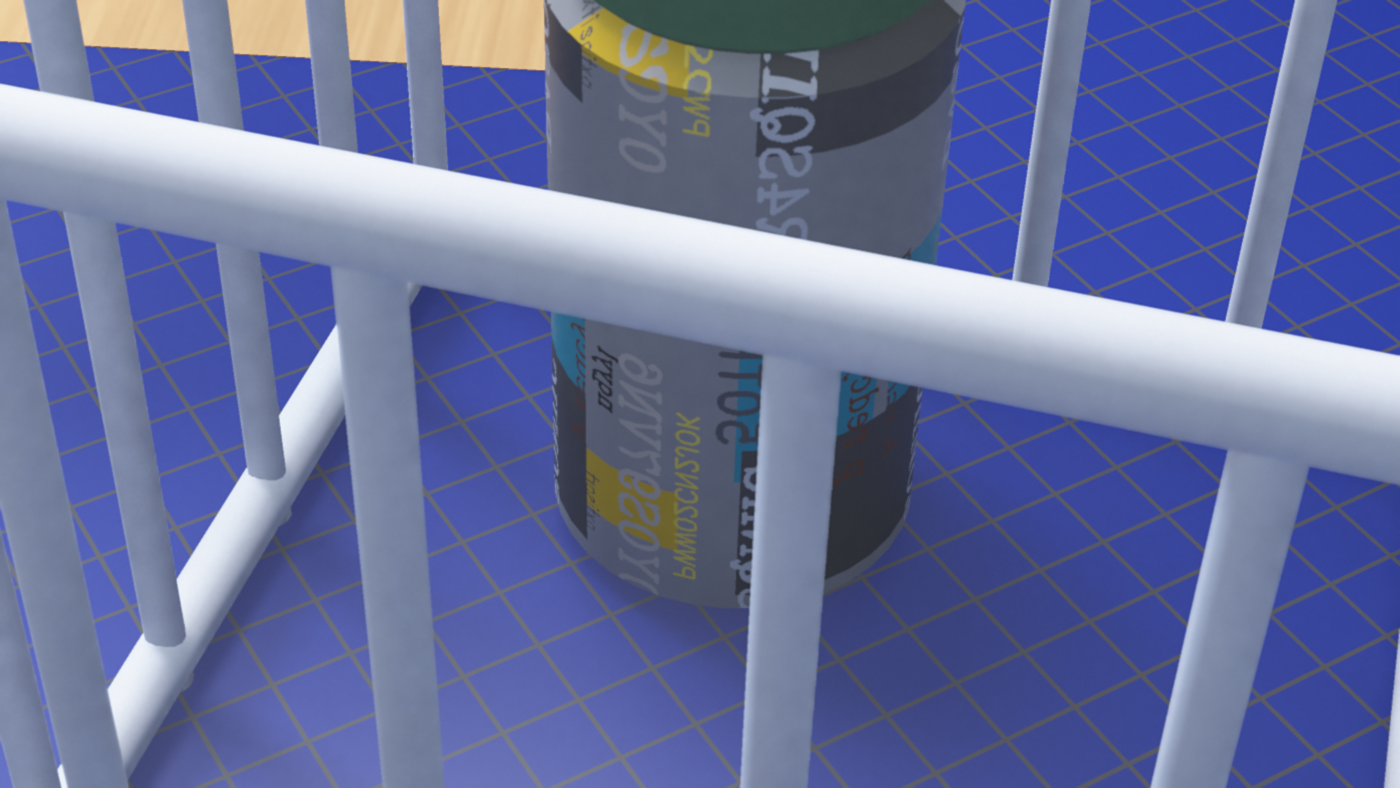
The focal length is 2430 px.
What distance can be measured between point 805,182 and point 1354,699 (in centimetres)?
15.4

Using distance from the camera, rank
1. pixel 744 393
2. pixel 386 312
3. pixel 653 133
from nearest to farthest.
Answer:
1. pixel 386 312
2. pixel 653 133
3. pixel 744 393

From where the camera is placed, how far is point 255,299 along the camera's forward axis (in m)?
0.452

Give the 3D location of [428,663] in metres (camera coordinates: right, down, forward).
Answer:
(-0.032, 0.031, 0.283)

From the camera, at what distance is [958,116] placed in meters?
0.603

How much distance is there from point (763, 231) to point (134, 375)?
10.8 cm

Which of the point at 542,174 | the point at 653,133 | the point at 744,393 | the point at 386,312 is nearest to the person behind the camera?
the point at 386,312

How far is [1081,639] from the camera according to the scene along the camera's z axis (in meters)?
0.472

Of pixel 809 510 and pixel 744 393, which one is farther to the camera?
pixel 744 393

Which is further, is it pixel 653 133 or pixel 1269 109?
pixel 1269 109

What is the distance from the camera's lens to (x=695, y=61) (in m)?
0.391

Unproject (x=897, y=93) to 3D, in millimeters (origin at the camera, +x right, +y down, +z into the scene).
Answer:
(32, -49, 399)

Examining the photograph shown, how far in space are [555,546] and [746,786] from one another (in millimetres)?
213

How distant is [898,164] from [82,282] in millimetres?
136

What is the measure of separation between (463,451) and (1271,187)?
173 millimetres

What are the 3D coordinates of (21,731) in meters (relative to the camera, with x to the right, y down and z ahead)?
(-0.110, 0.055, 0.396)

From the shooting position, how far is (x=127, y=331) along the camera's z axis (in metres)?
0.400

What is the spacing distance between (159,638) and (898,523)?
144 millimetres

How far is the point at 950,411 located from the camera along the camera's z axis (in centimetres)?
52.1

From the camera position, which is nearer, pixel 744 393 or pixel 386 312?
pixel 386 312

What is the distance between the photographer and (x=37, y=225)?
22.12 inches

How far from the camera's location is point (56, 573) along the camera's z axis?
0.950 feet

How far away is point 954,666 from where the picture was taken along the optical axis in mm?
467
